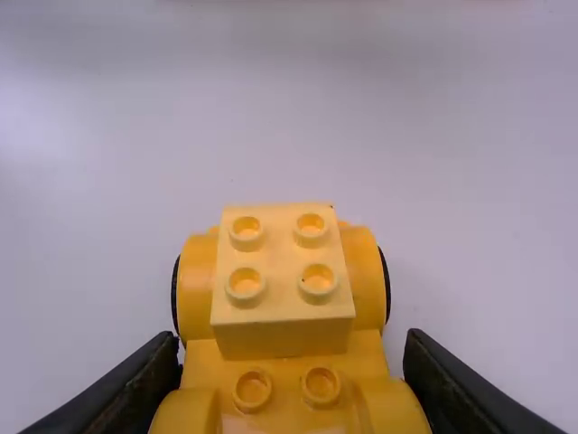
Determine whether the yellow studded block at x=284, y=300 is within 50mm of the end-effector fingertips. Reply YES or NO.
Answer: YES.
